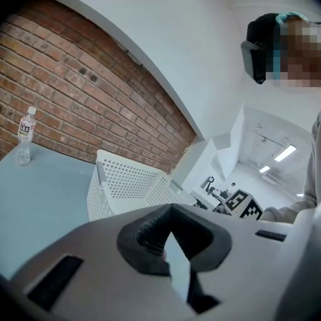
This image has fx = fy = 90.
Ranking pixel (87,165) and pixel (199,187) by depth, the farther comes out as pixel (199,187).
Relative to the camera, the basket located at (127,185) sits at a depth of 16.9 in.
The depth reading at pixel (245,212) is 5.2 in.
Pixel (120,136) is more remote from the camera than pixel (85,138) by 5.0 in.
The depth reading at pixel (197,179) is 49.8 in.
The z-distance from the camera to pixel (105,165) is 12.8 in.
